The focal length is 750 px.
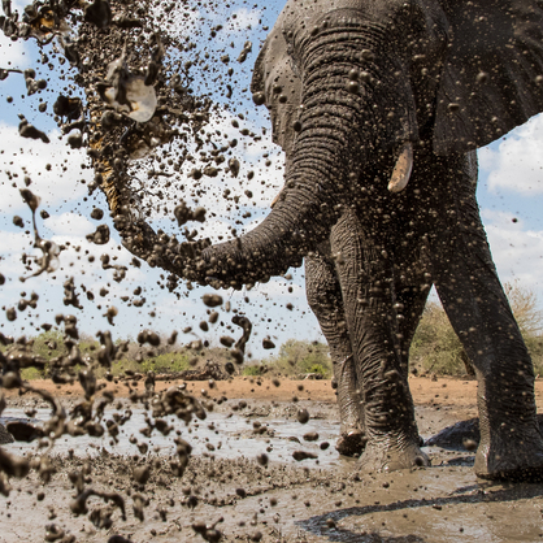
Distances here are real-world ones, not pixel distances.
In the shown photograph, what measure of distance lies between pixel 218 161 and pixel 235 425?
5686 millimetres

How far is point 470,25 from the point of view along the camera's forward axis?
5.46 m

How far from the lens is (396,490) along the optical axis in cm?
445

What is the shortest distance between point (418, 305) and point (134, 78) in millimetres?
4427

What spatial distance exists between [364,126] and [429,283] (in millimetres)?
2500

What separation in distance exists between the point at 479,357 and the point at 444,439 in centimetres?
207

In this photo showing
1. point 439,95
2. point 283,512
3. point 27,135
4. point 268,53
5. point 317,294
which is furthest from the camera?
point 317,294

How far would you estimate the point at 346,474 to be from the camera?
5.07m

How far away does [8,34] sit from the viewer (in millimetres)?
3565

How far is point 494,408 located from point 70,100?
10.7 ft

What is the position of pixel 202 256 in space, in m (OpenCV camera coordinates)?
(-0.33, -0.07, 3.57)

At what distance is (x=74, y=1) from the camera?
358cm

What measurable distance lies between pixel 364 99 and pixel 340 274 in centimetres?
150

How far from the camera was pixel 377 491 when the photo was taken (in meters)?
4.40

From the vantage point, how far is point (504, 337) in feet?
16.3

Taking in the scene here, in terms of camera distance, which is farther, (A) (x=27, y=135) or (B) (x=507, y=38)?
(B) (x=507, y=38)

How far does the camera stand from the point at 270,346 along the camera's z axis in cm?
343

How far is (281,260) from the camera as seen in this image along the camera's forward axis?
375cm

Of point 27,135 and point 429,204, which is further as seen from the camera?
point 429,204

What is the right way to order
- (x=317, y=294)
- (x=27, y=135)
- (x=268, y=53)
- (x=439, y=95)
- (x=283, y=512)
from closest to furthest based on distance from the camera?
1. (x=27, y=135)
2. (x=283, y=512)
3. (x=439, y=95)
4. (x=268, y=53)
5. (x=317, y=294)

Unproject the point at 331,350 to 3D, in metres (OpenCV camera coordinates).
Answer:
(0.59, 0.76, 7.28)

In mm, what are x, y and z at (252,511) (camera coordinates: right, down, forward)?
(-97, 1234, 3927)

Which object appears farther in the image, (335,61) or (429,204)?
(429,204)
